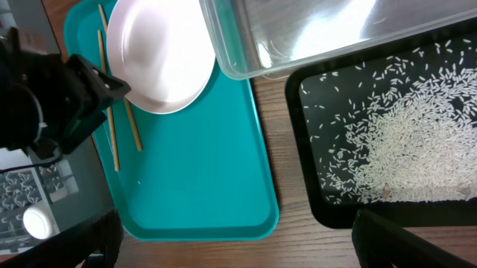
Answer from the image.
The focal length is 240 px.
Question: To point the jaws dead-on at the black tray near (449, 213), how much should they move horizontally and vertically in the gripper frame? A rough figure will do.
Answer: 23 centimeters to the right and 11 centimeters down

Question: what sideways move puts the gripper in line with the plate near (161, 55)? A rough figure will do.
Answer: 11 centimeters to the left

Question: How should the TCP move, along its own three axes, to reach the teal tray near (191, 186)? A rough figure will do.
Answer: 7 centimeters to the left, 17 centimeters down and 24 centimeters forward

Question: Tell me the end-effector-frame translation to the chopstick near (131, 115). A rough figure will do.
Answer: 18 centimeters to the left, 7 centimeters down and 30 centimeters forward

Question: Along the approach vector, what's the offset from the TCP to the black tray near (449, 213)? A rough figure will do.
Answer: roughly 13 centimeters

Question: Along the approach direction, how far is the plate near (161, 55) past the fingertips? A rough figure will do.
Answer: roughly 30 centimeters

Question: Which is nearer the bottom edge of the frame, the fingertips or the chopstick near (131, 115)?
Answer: the fingertips

